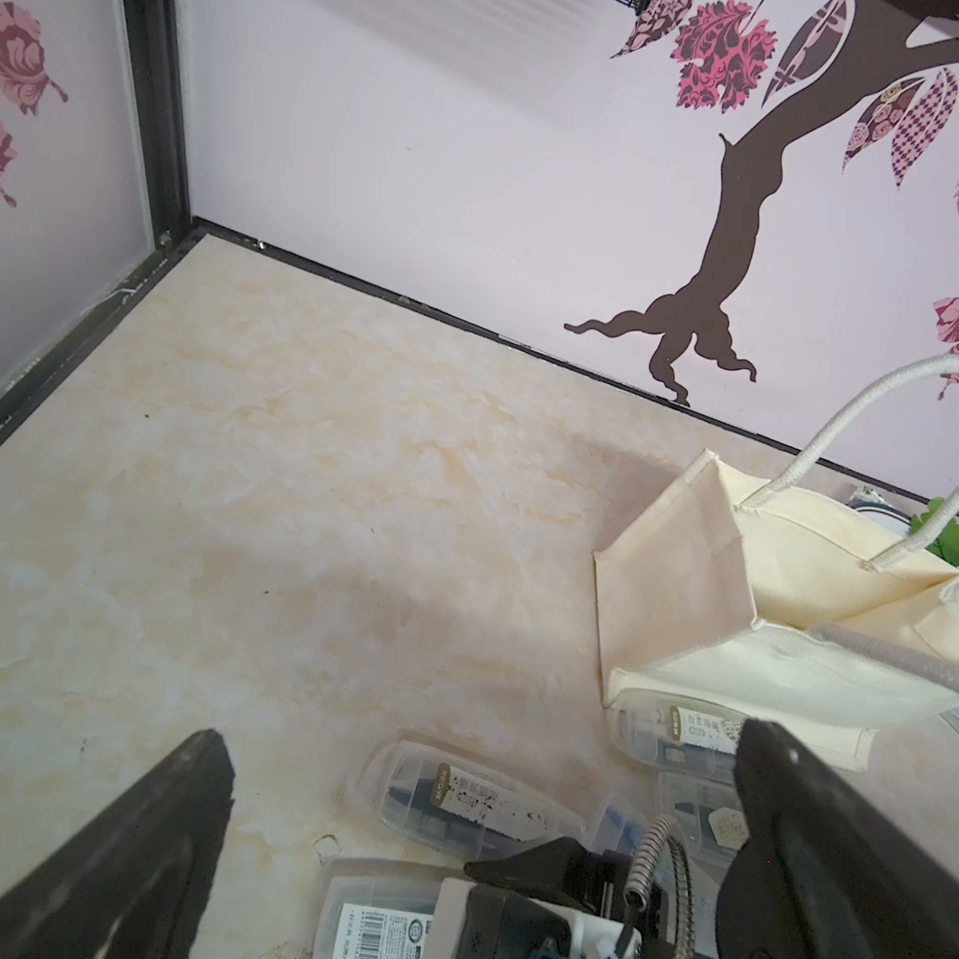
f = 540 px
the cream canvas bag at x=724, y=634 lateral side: right
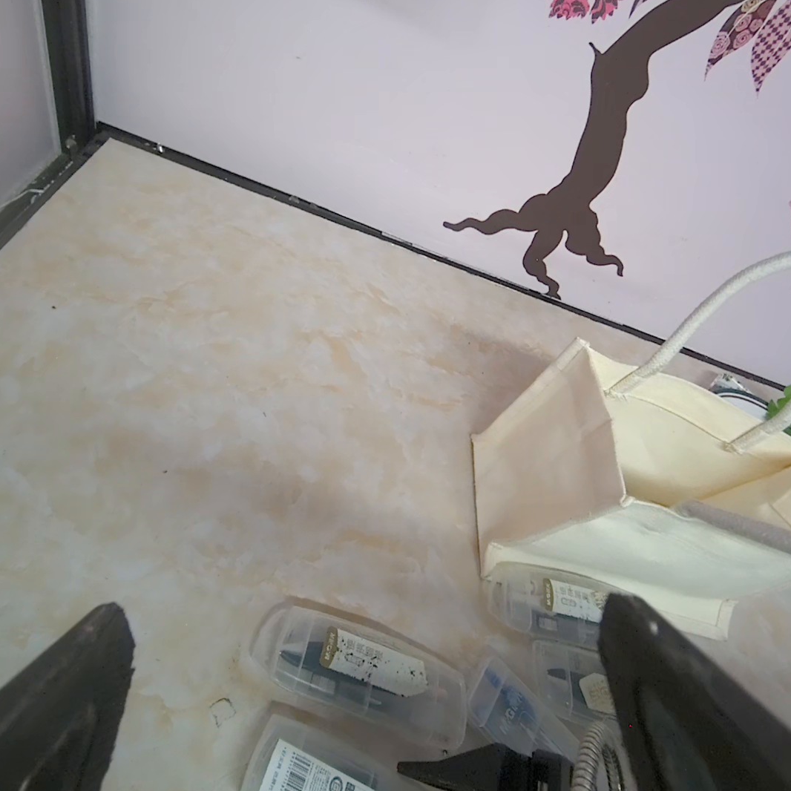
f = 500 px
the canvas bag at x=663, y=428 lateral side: right
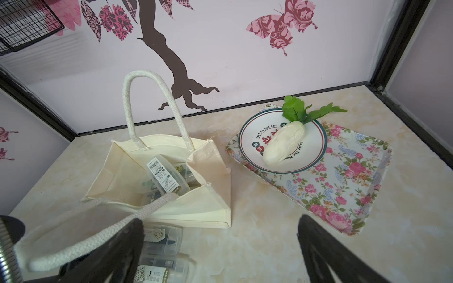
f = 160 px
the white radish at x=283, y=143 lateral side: right
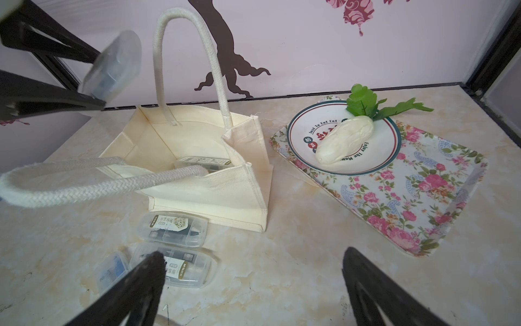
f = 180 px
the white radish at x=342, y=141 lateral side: right
